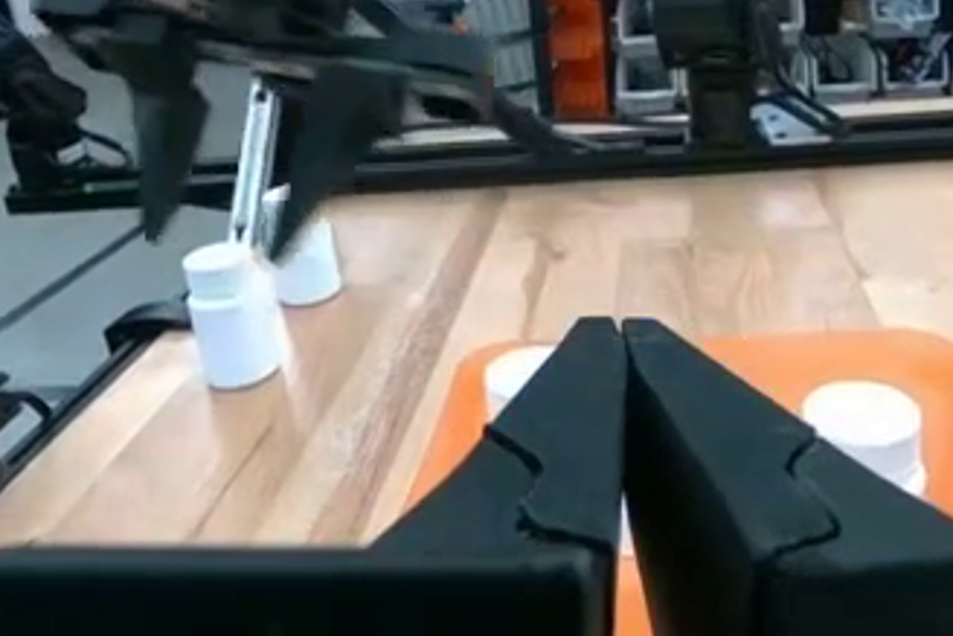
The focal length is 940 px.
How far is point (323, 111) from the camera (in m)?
0.350
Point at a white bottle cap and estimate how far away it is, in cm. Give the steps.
Pixel: (861, 416)
Endpoints: (819, 389), (920, 451)
Span in pixels = √((920 − 819)² + (451 − 389)²) = 119 px
True span ≈ 3.7 cm
Distance from the camera = focal length × true span ÷ span in pixels = 940 × 3.7 ÷ 119 = 29.2 cm
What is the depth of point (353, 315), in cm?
57.6
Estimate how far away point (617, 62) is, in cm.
251.0
